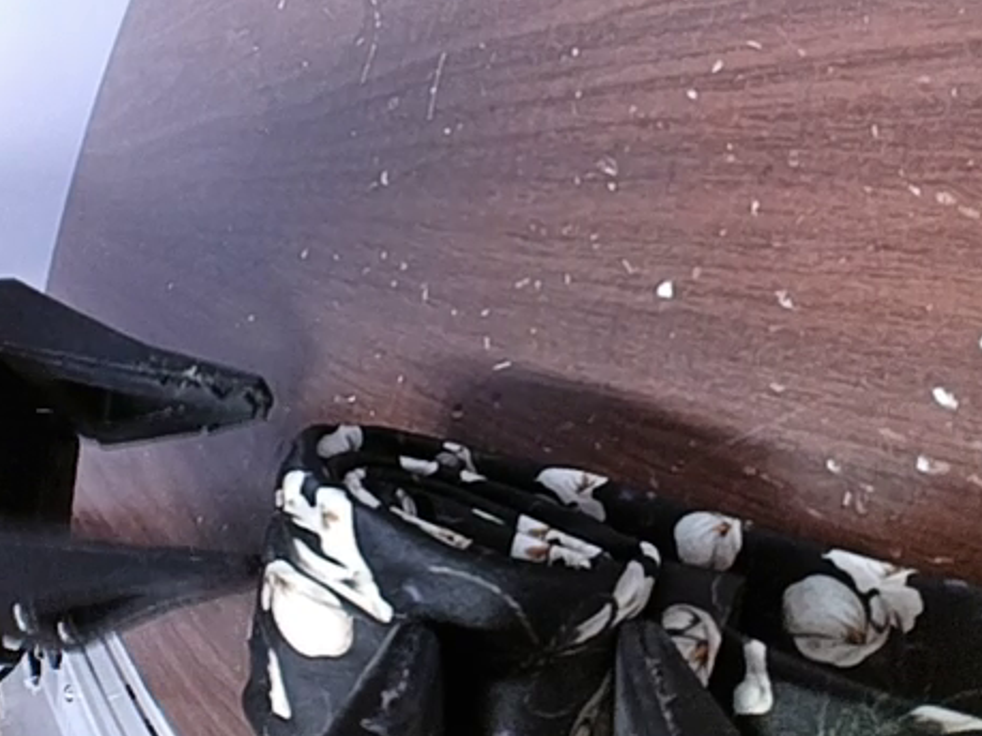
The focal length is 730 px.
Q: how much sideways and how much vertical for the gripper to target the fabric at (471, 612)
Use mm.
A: Just 7 mm left and 11 mm up.
